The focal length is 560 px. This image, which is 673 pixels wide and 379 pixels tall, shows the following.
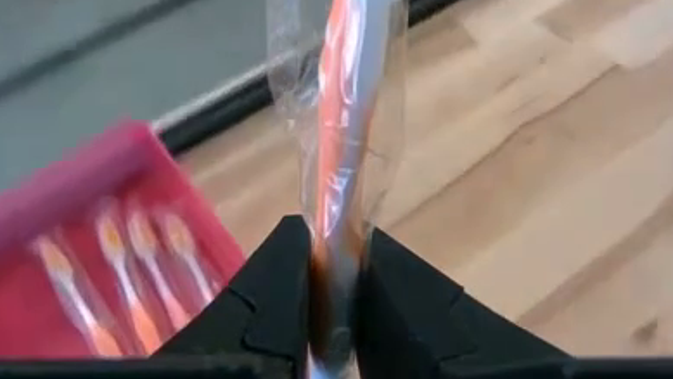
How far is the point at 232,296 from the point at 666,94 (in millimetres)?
462

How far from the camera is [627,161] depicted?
16.40 inches

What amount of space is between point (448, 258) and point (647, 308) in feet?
0.389

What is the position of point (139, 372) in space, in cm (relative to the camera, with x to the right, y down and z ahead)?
(-1.3, 1.2, 3.5)

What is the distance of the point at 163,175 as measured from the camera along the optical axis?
0.381m

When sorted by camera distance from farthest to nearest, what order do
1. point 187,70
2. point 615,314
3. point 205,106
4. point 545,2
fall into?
1. point 187,70
2. point 545,2
3. point 205,106
4. point 615,314

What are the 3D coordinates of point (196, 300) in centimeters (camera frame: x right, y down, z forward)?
(-8.9, 7.0, 35.2)

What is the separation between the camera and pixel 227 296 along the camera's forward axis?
0.074 metres

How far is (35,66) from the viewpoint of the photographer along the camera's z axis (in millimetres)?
1607

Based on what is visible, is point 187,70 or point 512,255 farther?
point 187,70

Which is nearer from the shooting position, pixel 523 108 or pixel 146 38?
pixel 523 108

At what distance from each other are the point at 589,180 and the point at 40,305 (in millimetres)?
383

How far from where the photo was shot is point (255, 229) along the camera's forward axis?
39.2 cm

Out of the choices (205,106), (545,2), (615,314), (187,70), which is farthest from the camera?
(187,70)

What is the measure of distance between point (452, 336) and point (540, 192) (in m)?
0.362

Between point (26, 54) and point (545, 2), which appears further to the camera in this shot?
point (26, 54)

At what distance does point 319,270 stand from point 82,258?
324 mm

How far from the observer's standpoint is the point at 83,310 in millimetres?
346

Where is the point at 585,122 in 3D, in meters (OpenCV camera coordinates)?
(0.183, -0.051, 0.433)

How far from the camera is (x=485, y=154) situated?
0.421m

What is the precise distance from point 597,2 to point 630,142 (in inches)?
5.67

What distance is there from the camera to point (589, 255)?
1.256ft

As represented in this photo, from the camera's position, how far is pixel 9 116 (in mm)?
1516
